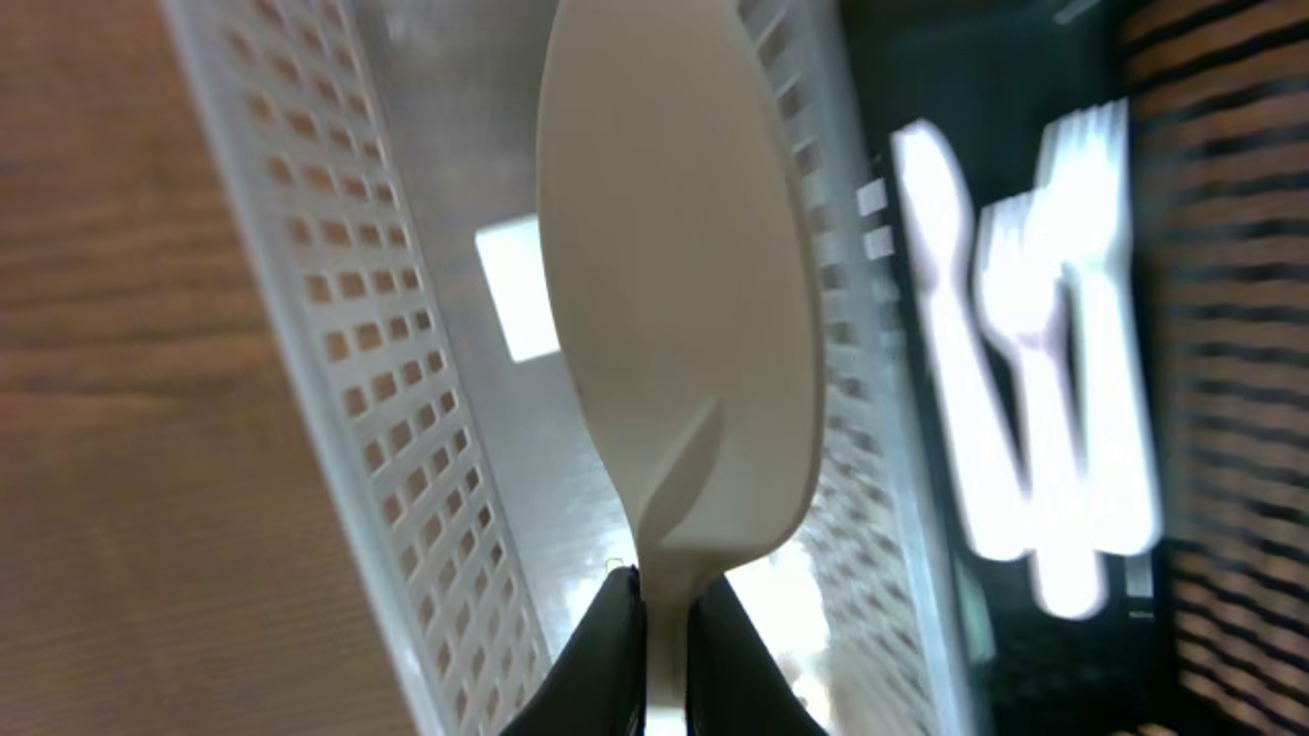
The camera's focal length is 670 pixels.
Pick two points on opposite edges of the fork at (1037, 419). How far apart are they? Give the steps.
True size ≈ 15.6 cm
Edges: (1006, 201), (1065, 616)
Size in the image = √((1065 − 1006)² + (616 − 201)²) = 419 px
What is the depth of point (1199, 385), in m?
0.209
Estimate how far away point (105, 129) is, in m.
0.211
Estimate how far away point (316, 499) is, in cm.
23.3
